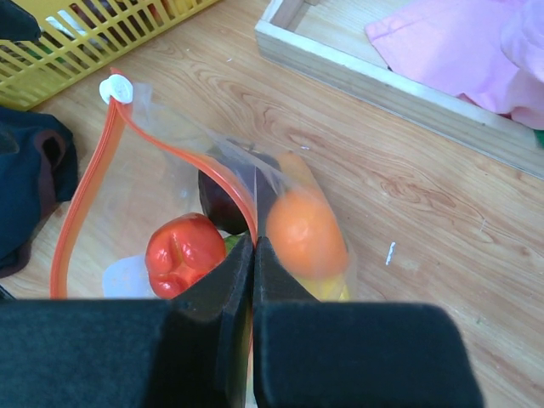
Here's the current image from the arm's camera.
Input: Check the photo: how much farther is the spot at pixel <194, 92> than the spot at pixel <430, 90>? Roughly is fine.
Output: approximately 101 millimetres
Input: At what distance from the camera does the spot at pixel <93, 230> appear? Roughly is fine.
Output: approximately 418 millimetres
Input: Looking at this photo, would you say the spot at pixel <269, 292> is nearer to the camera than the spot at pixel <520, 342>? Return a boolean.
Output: true
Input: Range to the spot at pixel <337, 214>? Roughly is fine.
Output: approximately 380 millimetres
